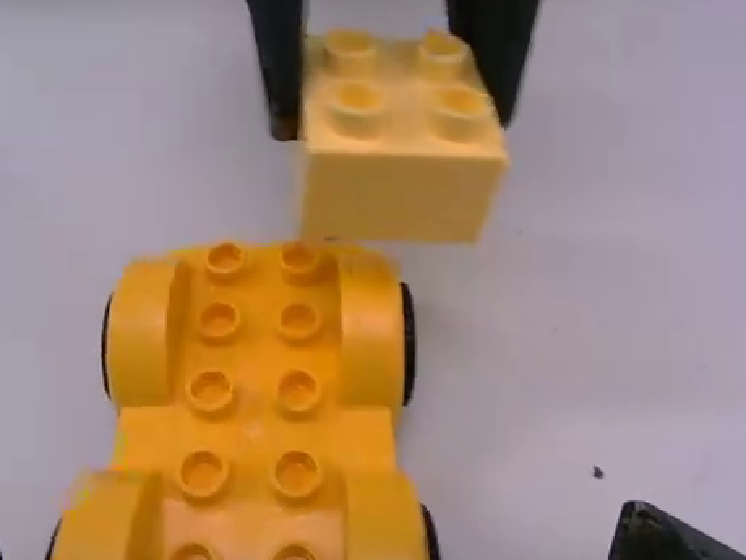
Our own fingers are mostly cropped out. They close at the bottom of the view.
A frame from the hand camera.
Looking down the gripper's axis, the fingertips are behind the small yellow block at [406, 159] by 2.6 centimetres.
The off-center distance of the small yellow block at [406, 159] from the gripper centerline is 1.5 centimetres right.
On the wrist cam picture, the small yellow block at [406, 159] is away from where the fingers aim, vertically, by 5.1 centimetres up.
